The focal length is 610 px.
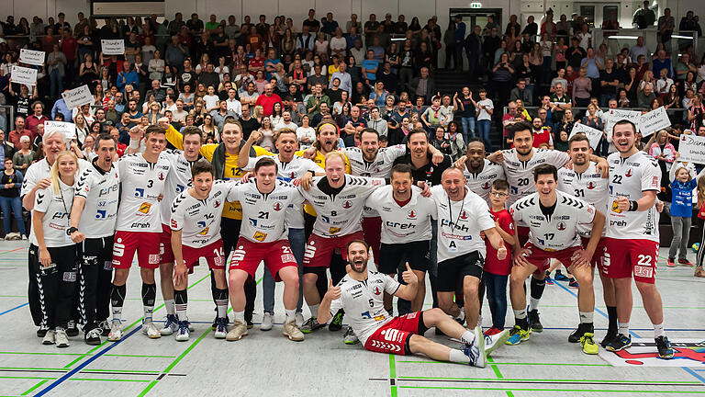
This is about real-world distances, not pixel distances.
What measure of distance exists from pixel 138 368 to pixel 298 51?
17.8 meters

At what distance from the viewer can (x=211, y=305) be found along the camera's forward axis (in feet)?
29.0

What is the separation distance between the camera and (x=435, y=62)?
917 inches

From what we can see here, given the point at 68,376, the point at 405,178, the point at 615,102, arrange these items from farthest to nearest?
the point at 615,102 → the point at 405,178 → the point at 68,376

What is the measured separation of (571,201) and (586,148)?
78 centimetres

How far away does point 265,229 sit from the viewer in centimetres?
729

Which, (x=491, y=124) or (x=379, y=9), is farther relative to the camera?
(x=379, y=9)

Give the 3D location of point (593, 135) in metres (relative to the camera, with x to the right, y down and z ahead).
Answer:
(5.78, -1.51, 14.59)

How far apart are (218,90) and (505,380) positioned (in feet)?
51.5

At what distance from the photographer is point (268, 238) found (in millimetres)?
7328

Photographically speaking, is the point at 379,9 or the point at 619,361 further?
the point at 379,9

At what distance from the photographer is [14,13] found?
86.9 ft

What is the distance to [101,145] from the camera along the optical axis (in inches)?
271

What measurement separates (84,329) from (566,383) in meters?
5.23

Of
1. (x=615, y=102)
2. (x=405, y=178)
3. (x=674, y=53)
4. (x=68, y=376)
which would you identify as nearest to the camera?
(x=68, y=376)

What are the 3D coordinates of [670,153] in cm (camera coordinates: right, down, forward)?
(788, -110, 1506)

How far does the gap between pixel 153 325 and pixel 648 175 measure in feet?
19.4

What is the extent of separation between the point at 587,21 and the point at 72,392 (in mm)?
25059

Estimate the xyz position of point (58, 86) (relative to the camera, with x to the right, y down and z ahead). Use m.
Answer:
(-10.47, -3.97, 21.64)

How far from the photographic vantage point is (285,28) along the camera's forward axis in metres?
23.9

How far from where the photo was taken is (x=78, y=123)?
1689cm

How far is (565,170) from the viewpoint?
24.6ft

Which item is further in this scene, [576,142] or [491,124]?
[491,124]
